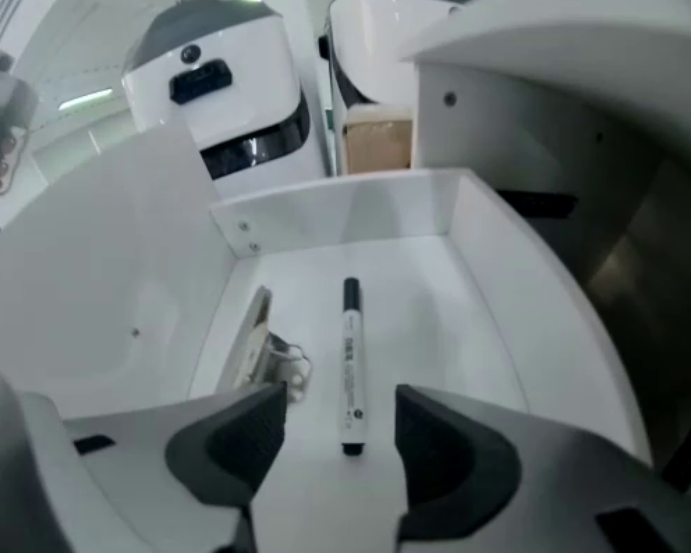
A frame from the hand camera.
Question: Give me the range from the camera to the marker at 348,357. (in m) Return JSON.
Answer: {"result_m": 0.159}

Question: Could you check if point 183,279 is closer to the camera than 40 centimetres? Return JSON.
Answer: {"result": true}

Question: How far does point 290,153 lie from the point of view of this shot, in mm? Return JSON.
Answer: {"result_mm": 566}

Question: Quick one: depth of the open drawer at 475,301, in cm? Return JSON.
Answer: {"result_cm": 18.4}

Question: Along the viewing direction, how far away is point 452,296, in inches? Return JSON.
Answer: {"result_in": 7.5}

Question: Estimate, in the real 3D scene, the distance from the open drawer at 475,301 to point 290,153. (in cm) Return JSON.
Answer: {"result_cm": 61.9}

